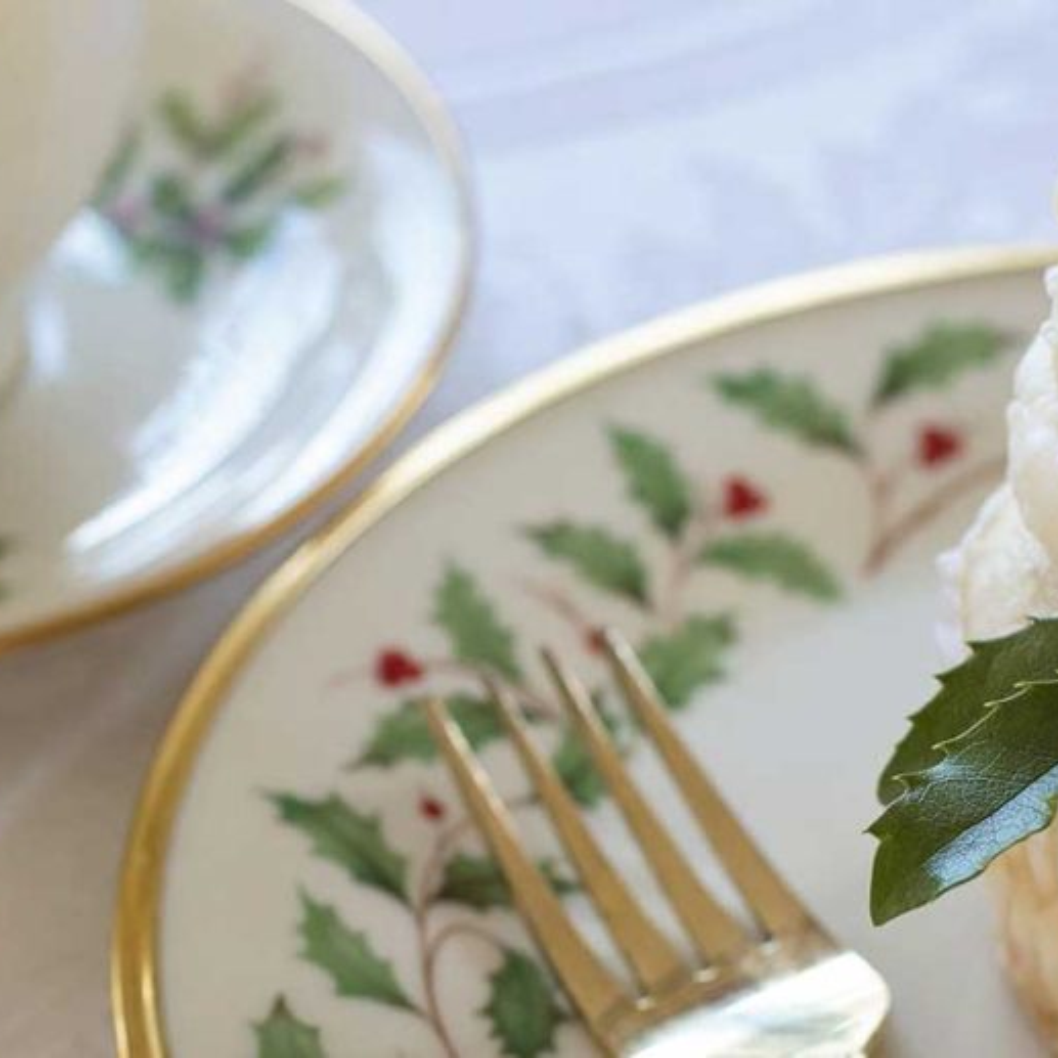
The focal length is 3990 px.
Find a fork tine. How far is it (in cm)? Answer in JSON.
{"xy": [524, 878], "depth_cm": 44.5}
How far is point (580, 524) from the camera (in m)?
0.49
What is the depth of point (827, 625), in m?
0.48
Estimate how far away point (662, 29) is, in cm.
61.4
